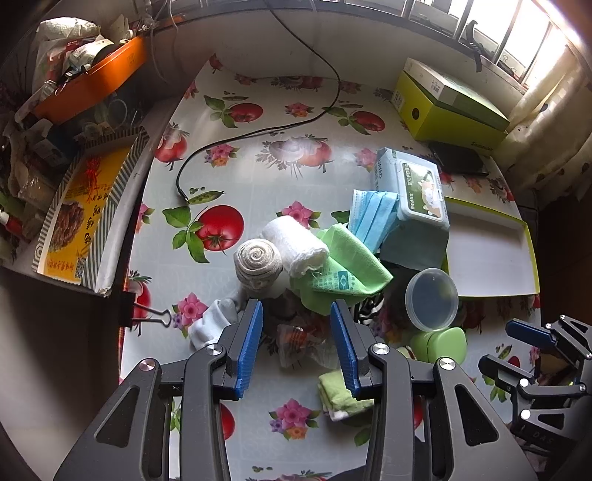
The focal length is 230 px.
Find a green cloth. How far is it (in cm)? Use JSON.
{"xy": [352, 274], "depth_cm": 20.5}
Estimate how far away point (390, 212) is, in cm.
21.2
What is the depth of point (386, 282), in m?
0.190
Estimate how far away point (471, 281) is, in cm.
27.3
